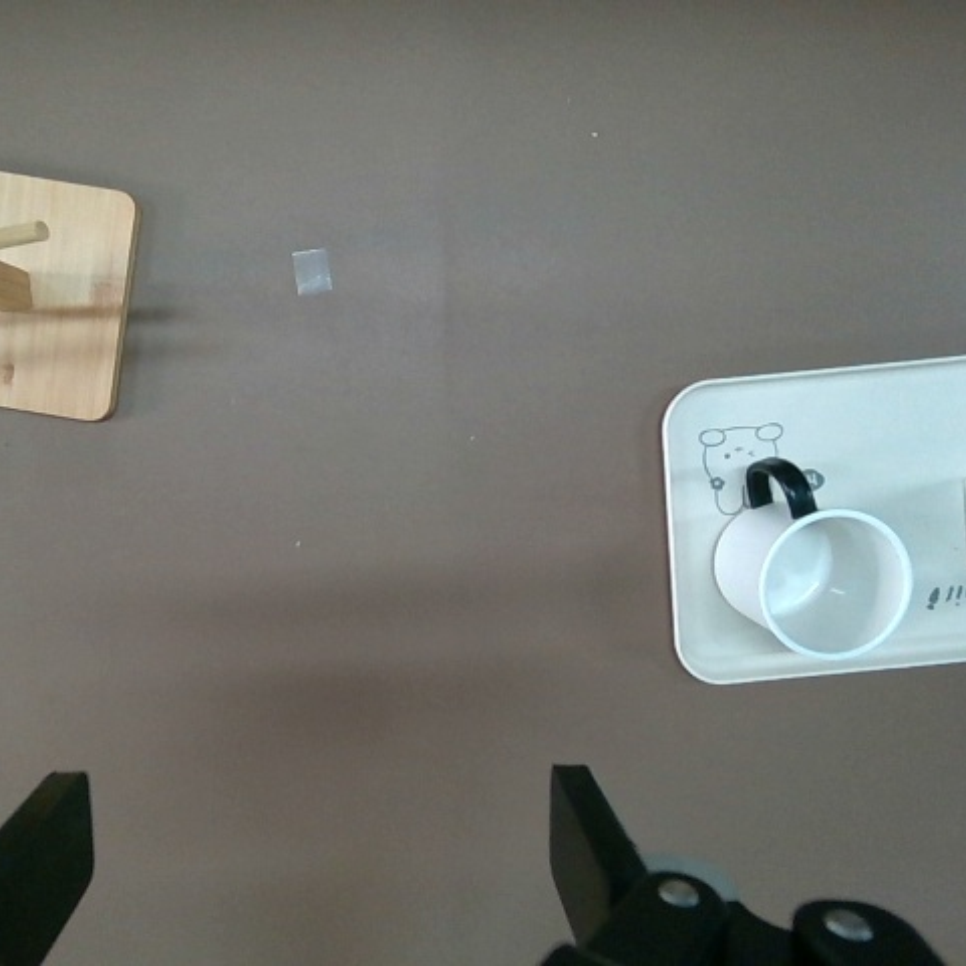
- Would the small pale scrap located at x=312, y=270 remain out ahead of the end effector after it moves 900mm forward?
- No.
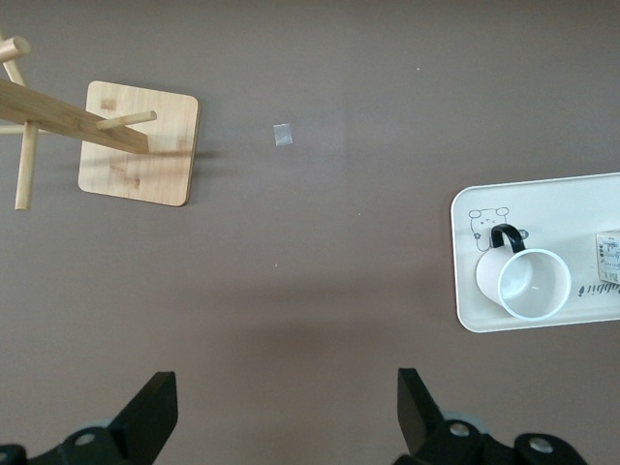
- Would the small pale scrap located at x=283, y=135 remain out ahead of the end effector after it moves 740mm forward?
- No.
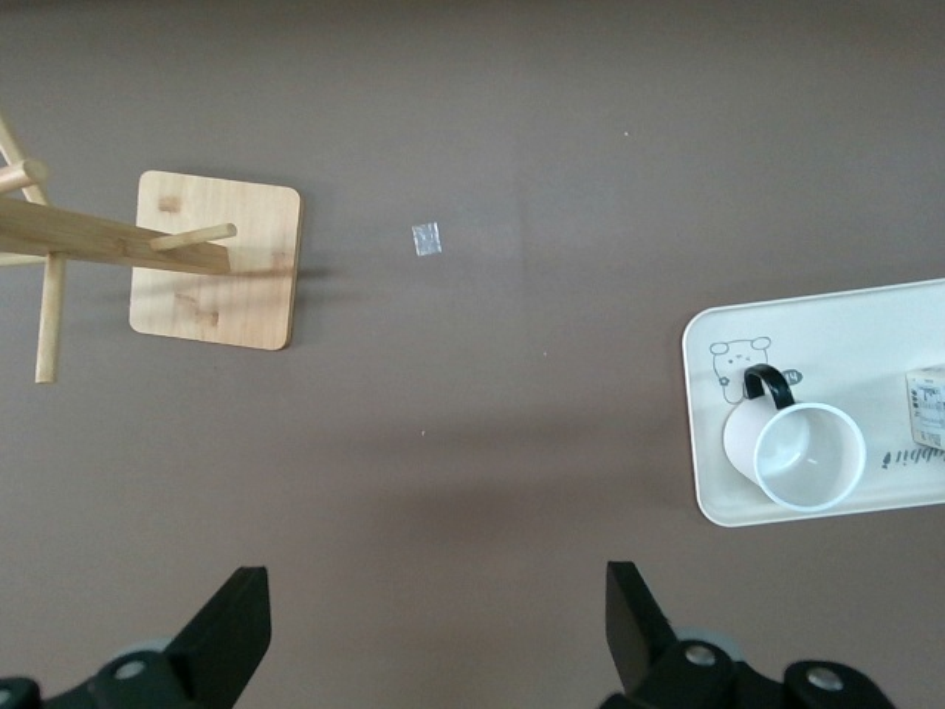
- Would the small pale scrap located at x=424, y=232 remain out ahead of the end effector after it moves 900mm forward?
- No.
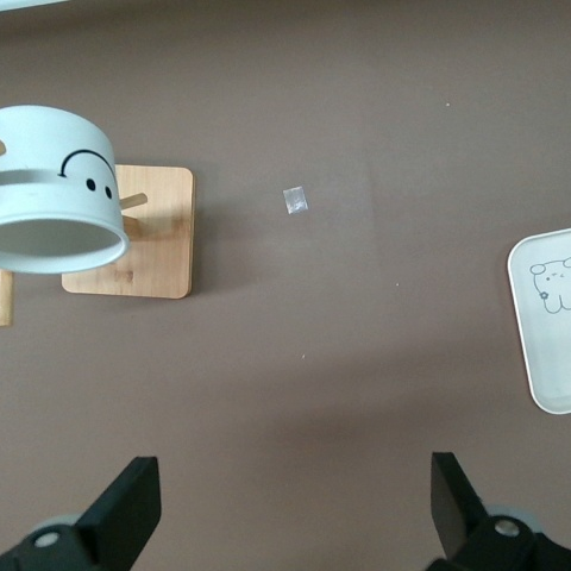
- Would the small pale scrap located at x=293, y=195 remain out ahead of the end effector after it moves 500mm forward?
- No.
